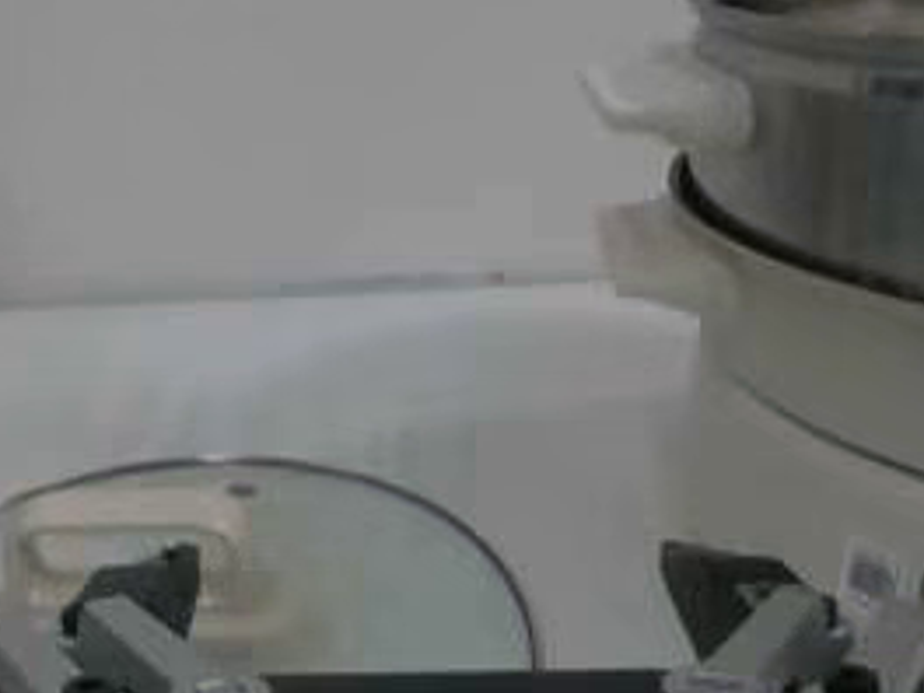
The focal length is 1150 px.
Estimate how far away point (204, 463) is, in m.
0.553
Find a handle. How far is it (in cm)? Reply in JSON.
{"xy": [663, 96], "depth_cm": 37.3}
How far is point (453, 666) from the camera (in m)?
0.413
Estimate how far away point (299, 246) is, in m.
0.744
